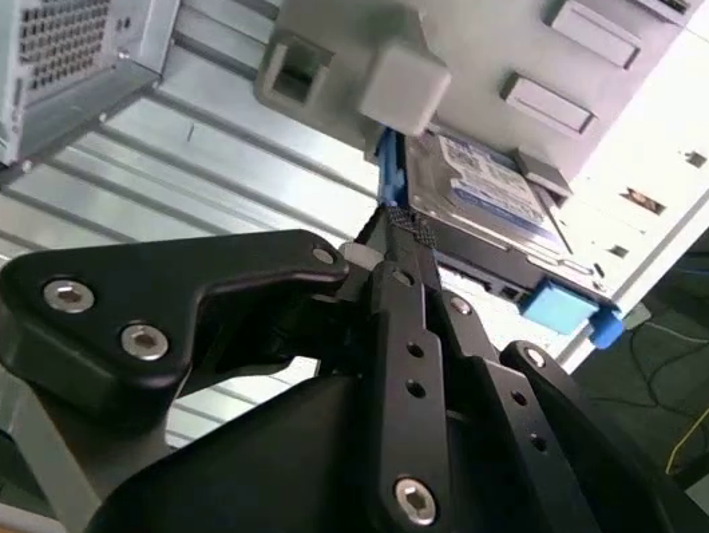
Out of the point at <340, 497> and the point at <42, 106>, closest to the camera is the point at <340, 497>.
The point at <150, 381> sits 6.9 cm from the camera.
The camera sees the point at <71, 500> at a depth of 6.6 cm.
Of the point at <618, 10> and the point at <54, 196>, nearest the camera position is the point at <618, 10>.
